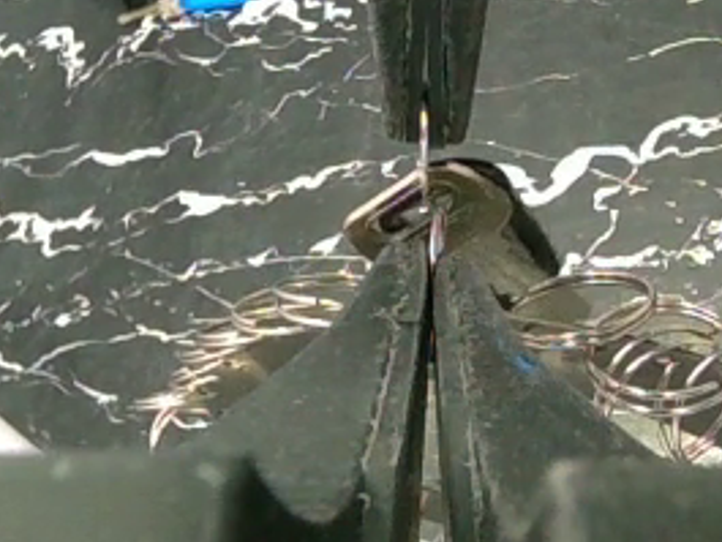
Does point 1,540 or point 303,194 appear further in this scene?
point 303,194

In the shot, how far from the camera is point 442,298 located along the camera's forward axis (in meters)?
0.126

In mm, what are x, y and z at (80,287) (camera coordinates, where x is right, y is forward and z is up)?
(-134, 529, -7)

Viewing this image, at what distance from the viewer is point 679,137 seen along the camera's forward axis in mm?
424

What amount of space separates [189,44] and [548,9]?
208 mm

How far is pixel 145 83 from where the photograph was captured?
58.8cm

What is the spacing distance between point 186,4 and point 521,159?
24.9 cm

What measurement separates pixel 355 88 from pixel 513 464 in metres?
0.452

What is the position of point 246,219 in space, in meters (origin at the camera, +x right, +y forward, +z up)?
(-0.053, 0.505, 0.025)

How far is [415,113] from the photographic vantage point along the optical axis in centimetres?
15.1

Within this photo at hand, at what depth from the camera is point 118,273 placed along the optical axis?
524 mm

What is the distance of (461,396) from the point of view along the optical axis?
0.095 meters

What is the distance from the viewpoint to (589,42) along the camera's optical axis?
46.7 cm

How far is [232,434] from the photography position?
0.086 meters

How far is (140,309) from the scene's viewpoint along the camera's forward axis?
0.506 metres

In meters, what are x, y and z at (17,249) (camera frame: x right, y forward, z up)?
(-0.175, 0.563, 0.012)

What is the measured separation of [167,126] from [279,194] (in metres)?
0.094

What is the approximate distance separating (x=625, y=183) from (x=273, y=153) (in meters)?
0.177

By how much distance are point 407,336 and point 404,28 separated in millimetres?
50
